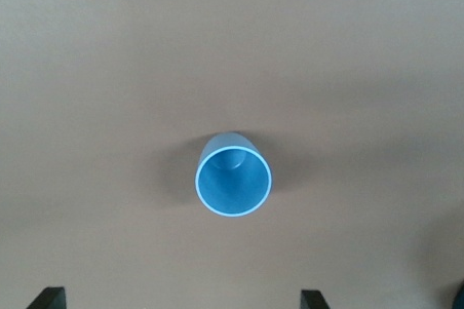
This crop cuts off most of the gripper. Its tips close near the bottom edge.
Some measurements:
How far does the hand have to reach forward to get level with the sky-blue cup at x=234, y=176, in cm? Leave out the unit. 33.5
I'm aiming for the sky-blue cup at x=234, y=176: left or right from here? right
